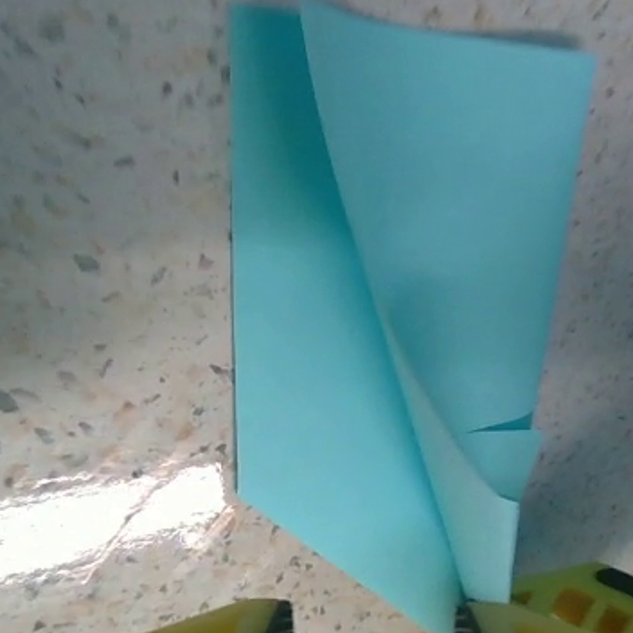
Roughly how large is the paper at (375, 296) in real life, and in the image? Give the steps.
Actual size ≈ 12.3 cm
Edge pixels: (336, 563), (414, 31)
Apparent size = √((414 - 336)² + (563 - 31)²) = 538 px
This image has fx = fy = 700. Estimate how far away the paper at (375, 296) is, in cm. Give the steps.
Distance from the camera = focal length · actual size / apparent size = 700 · 12.3 / 538 = 16.0 cm
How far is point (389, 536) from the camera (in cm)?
18.4
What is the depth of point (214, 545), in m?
0.150
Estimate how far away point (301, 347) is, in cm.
14.8
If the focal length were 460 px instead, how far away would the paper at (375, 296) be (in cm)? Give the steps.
Distance from the camera = focal length · actual size / apparent size = 460 · 12.3 / 538 = 10.5 cm
